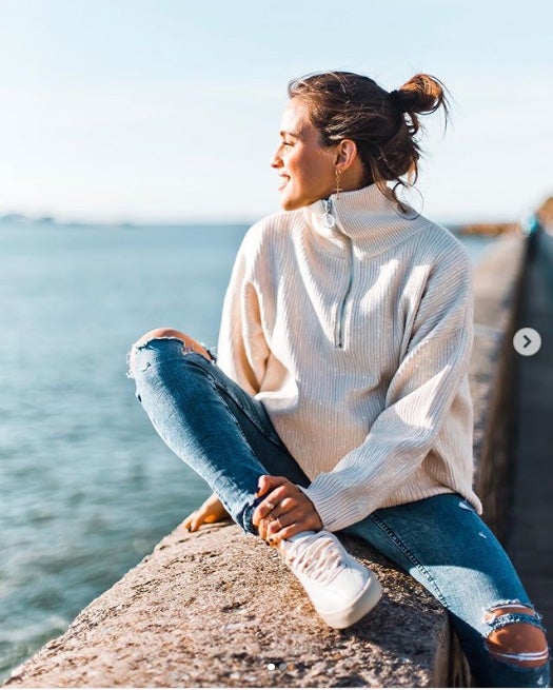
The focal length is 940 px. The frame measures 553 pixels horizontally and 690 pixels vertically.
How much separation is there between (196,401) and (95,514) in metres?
5.99

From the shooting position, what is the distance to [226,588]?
101 inches

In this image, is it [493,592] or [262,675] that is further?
[493,592]

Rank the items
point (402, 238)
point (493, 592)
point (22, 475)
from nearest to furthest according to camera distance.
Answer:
point (493, 592)
point (402, 238)
point (22, 475)

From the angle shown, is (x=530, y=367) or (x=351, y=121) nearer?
(x=351, y=121)

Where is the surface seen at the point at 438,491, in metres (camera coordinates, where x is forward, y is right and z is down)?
(2.93, 0.51, 0.46)

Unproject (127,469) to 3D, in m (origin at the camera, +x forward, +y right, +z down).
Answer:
(10.04, -1.59, 1.33)

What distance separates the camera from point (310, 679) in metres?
2.05

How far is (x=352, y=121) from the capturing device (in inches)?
122

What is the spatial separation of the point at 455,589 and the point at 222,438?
783 mm

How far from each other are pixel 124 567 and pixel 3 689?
16.8 ft

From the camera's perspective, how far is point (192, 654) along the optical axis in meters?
2.14

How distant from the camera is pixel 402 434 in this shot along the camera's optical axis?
2803mm

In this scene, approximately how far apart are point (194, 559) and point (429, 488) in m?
0.76

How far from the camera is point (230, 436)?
274 cm

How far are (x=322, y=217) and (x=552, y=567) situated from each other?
3.04m

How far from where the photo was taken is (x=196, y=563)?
2.87 meters

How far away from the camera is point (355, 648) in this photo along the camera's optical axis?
224cm

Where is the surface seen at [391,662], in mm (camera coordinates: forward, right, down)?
(2180, 267, 736)

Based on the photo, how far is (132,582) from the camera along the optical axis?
2898 mm

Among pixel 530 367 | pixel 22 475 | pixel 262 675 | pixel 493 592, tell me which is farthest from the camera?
pixel 530 367

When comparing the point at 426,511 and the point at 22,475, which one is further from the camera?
the point at 22,475

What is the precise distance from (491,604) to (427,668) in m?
0.45
